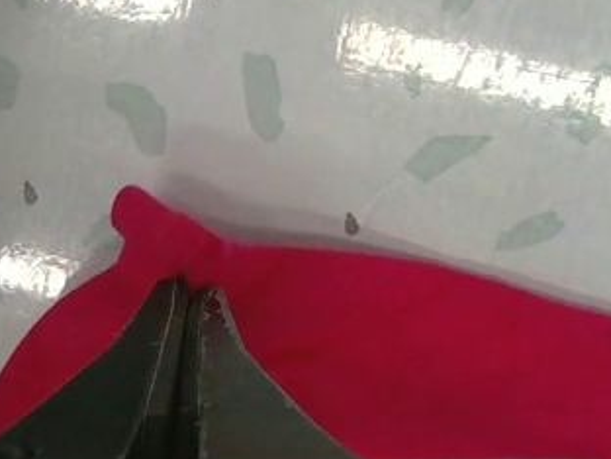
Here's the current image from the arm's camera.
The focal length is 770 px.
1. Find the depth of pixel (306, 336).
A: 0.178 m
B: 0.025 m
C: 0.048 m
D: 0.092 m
A: 0.178 m
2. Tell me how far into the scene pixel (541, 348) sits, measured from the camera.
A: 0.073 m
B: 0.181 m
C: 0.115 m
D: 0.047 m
B: 0.181 m
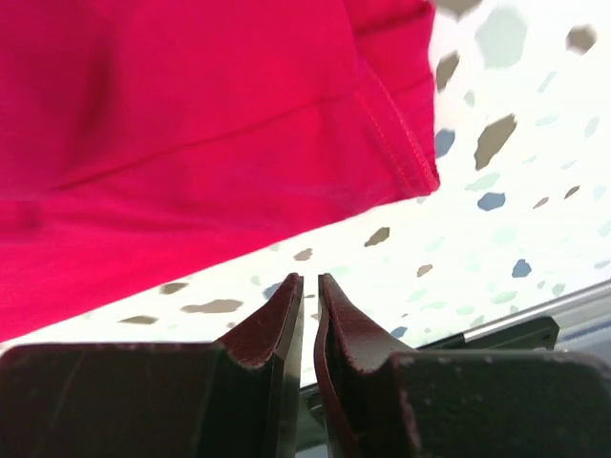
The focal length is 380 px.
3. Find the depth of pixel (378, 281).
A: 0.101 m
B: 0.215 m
B: 0.215 m
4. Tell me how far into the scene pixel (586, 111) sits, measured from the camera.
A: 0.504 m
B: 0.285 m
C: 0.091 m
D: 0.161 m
D: 0.161 m
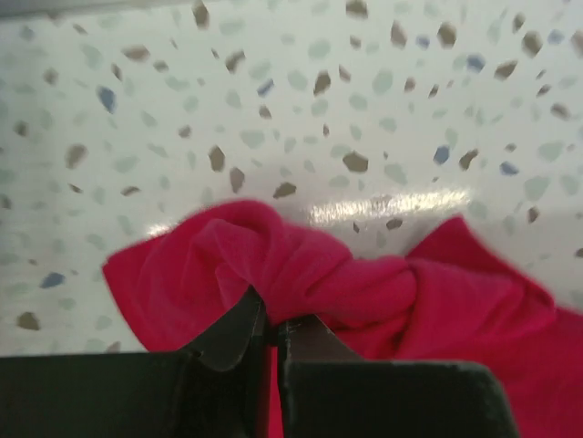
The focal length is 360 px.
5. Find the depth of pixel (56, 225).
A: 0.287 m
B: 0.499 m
A: 0.287 m
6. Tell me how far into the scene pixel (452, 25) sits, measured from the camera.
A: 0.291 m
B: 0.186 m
A: 0.291 m
